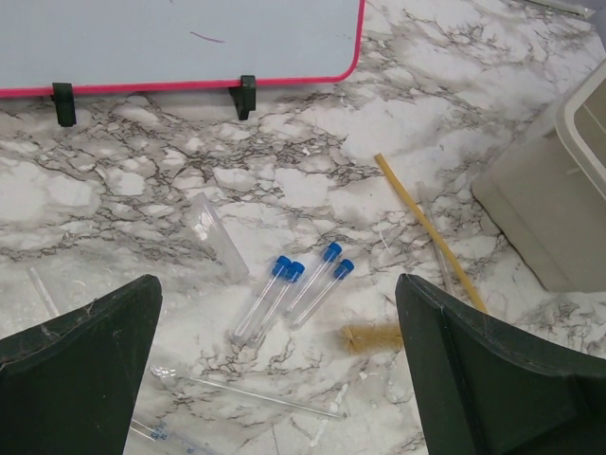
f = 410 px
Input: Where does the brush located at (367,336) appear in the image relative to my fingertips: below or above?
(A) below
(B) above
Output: (A) below
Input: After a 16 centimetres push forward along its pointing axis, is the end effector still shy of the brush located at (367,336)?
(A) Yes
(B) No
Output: (B) No
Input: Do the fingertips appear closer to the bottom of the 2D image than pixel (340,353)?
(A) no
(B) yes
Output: (A) no
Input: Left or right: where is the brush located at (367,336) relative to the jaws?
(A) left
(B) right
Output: (B) right
